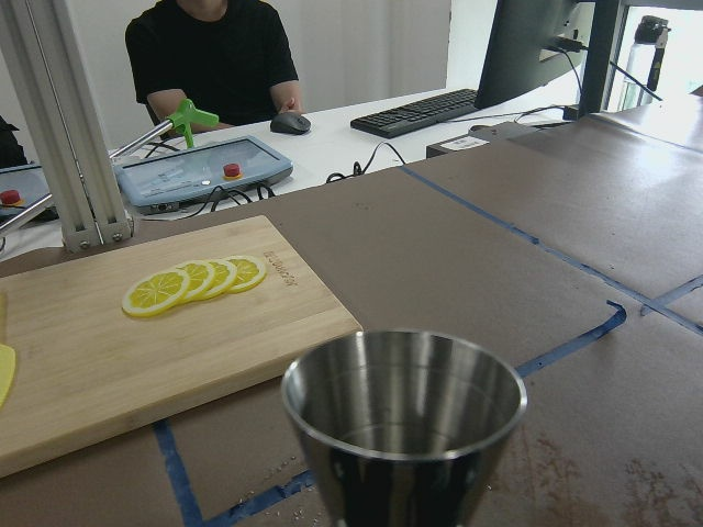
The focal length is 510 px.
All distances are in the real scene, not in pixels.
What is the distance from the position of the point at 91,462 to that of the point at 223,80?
4.325 feet

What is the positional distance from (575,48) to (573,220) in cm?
58.4

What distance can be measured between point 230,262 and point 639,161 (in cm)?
59.7

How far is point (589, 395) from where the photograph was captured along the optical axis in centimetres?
35.3

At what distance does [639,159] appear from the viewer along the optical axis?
728mm

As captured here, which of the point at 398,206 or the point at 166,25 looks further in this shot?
the point at 166,25

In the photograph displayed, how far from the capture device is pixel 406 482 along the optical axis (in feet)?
0.377

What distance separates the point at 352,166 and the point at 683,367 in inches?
29.67

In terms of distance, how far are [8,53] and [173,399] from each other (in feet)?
1.115

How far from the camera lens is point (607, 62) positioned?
0.942m

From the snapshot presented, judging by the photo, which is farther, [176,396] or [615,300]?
[615,300]

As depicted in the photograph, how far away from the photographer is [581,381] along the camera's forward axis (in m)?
0.365

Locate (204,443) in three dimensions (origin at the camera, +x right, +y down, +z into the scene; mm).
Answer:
(-95, 114, 330)

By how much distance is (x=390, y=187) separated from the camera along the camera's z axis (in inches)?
26.53

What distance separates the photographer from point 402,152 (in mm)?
1087

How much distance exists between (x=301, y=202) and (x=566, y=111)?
0.866 metres

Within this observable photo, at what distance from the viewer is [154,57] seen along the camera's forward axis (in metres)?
1.363

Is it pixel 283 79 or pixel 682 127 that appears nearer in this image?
pixel 682 127

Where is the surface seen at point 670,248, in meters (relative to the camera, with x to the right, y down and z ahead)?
(0.324, -0.018, 0.518)

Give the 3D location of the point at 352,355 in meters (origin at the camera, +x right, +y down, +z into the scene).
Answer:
(0.000, 0.028, 0.160)

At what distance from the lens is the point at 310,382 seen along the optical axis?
15.1cm

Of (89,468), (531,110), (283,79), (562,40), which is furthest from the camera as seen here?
(283,79)

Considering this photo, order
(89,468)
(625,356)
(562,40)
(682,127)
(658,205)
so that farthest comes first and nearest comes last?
(562,40) → (682,127) → (658,205) → (625,356) → (89,468)
